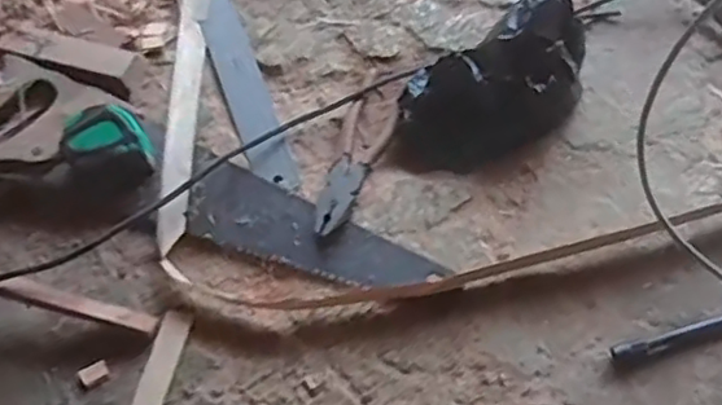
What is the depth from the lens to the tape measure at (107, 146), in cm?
66.8
